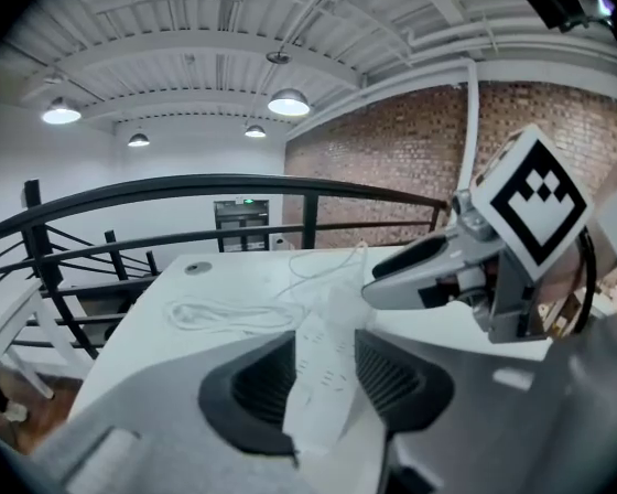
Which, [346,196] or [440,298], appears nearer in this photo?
[440,298]

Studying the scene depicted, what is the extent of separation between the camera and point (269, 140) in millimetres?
4705

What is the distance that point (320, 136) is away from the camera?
3259mm

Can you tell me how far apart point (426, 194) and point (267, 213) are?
16.138 ft

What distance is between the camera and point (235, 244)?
5506 millimetres

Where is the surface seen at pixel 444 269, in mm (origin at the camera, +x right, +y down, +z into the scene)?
(98, 16, 98)

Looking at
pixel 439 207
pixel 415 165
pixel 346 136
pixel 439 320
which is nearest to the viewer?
pixel 439 320

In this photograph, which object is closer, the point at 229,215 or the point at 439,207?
the point at 439,207

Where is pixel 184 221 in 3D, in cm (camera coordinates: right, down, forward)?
(-376.7, -79.3, 440.4)

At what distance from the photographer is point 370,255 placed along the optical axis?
51.9 centimetres

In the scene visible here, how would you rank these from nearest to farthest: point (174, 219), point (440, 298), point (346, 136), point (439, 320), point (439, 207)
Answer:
point (440, 298) → point (439, 320) → point (439, 207) → point (346, 136) → point (174, 219)

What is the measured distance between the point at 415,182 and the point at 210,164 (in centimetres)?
511.4

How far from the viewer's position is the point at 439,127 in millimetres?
1265

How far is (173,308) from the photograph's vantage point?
0.635 ft

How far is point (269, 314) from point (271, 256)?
0.23 metres

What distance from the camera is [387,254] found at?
0.54 metres

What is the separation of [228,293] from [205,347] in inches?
4.94

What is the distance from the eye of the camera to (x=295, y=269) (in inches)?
16.00

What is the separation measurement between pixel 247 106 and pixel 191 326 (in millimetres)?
4431

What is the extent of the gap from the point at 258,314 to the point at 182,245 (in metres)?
5.67

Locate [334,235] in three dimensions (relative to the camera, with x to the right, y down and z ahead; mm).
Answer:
(505, -228, 3195)

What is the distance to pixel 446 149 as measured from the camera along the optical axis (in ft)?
4.15

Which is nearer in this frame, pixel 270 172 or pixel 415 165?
pixel 415 165
